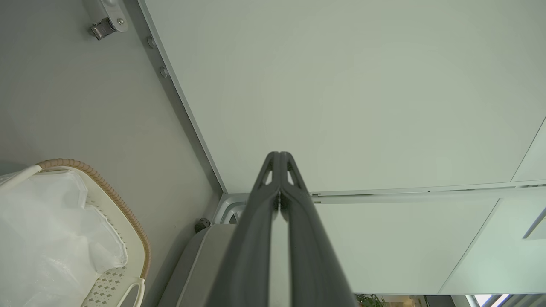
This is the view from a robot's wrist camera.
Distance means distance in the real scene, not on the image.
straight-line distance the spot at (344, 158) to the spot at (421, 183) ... 32.6 centimeters
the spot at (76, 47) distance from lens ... 43.9 centimeters
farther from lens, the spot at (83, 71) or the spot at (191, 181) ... the spot at (191, 181)
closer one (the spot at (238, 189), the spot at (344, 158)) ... the spot at (344, 158)
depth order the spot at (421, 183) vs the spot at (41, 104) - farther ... the spot at (421, 183)
